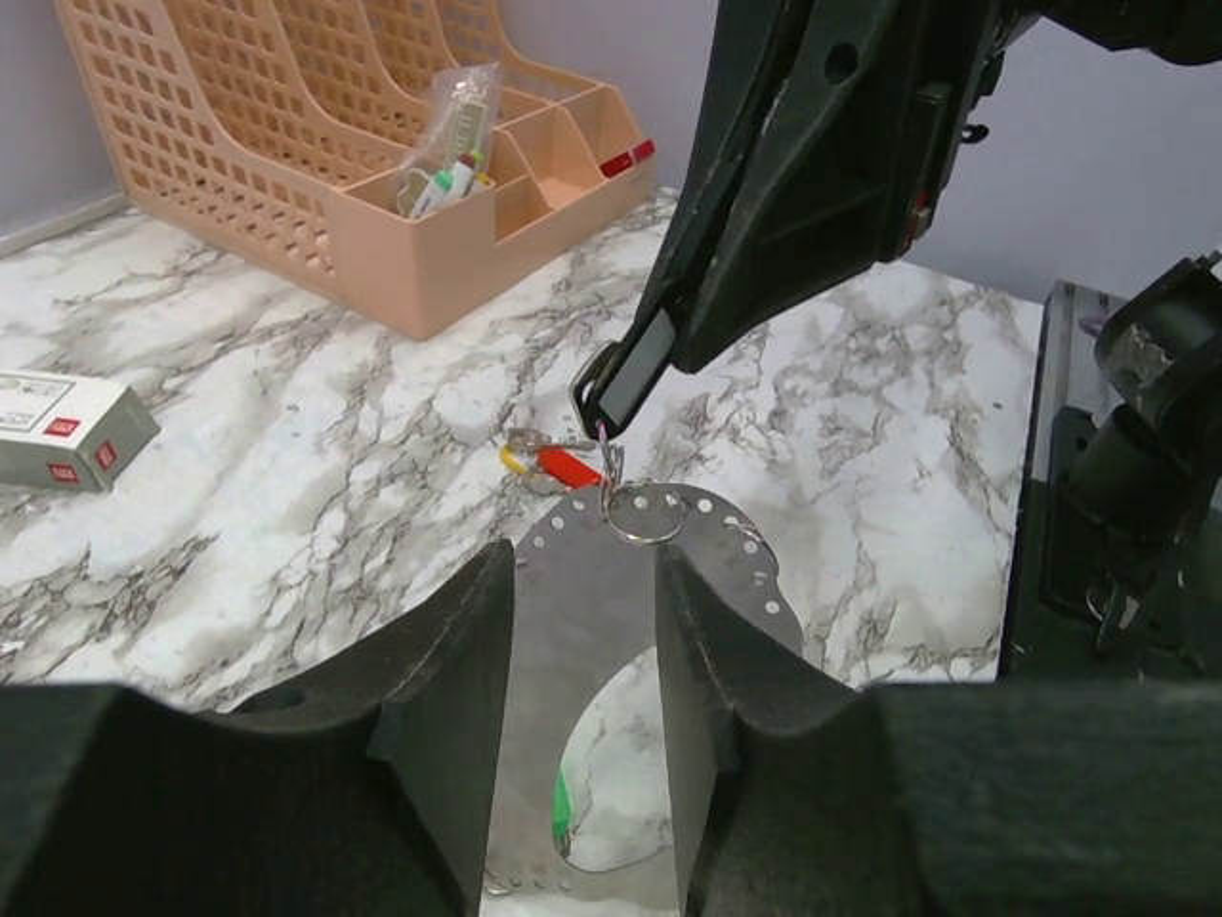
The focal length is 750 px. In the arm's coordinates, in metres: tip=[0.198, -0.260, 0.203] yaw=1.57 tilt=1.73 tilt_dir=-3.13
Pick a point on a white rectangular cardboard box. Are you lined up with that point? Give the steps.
White rectangular cardboard box: at (73, 430)
Spot straight below the gripper: (551, 894)
Offset right in the image ≈ -0.253 m
Offset up in the image ≈ 0.194 m
Image right, in the arm's axes = (cos(yaw), sin(yaw)) = (cos(1.57), sin(1.57)) = (0.001, 1.000)
Image up, in the arm's axes = (-sin(yaw), cos(yaw)) = (-1.000, 0.001)
Move = offset right · image right + offset up · image up = -0.253 · (0.001, 1.000) + 0.194 · (-1.000, 0.001) = (-0.194, -0.253) m
Goal = tip + move = (0.198, -0.260) + (-0.194, -0.253) = (0.004, -0.513) m
Distance to move = √((-0.194)² + (-0.253)²) = 0.319 m
Lined up (within 0.02 m)? 0.319 ≥ 0.02, so no
